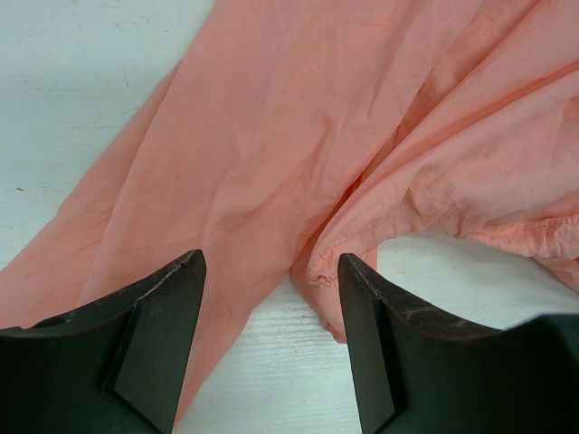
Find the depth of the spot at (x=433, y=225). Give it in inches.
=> 8.5 in
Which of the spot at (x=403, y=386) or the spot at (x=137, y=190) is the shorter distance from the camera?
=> the spot at (x=403, y=386)
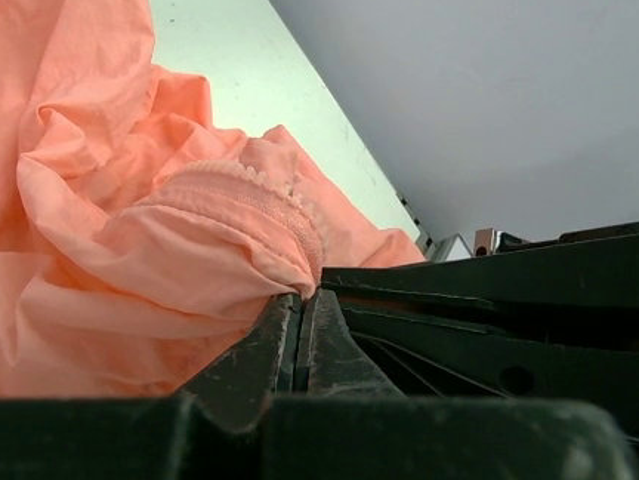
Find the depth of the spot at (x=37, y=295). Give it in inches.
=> 7.8 in
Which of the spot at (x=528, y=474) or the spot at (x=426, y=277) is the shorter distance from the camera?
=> the spot at (x=528, y=474)
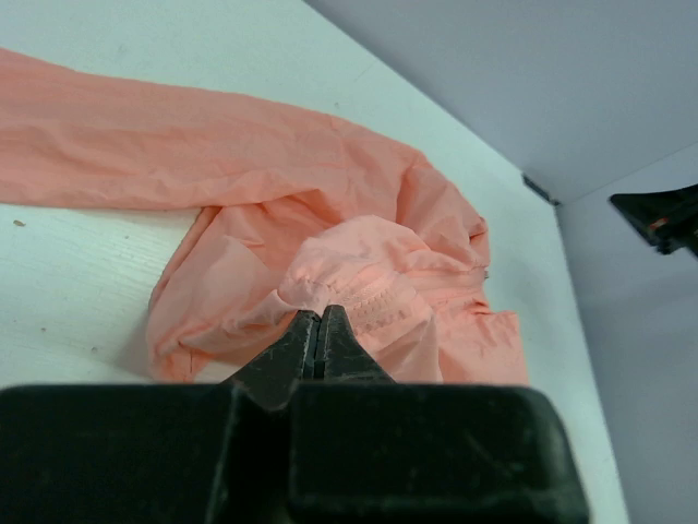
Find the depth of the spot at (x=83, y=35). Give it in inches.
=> 15.2 in
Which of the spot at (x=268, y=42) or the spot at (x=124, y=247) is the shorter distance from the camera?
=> the spot at (x=124, y=247)
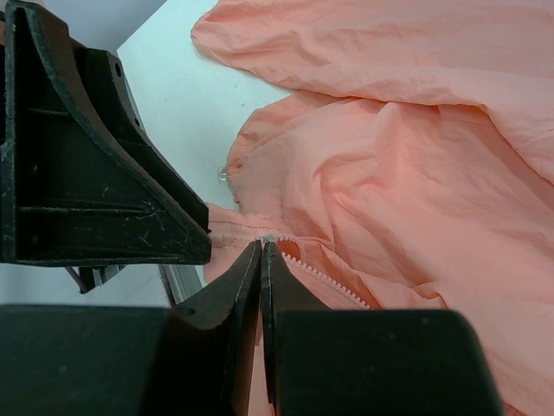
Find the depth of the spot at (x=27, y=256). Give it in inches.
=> 5.4 in
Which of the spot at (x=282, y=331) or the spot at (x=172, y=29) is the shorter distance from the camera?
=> the spot at (x=282, y=331)
